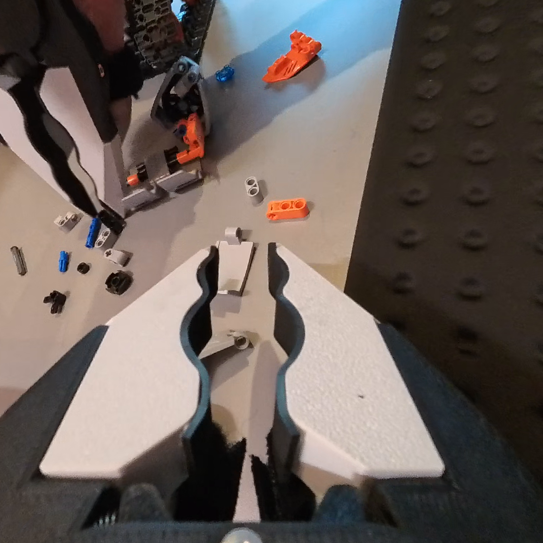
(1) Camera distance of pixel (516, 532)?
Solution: Looks like 5.6 centimetres.
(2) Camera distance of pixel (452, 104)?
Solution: Looks like 19.7 centimetres.
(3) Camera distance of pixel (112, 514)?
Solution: Looks like 5.8 centimetres.
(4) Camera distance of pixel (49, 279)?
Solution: Looks like 26.4 centimetres.
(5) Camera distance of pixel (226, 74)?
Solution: Looks like 30.2 centimetres.
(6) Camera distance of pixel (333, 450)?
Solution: Looks like 6.5 centimetres.
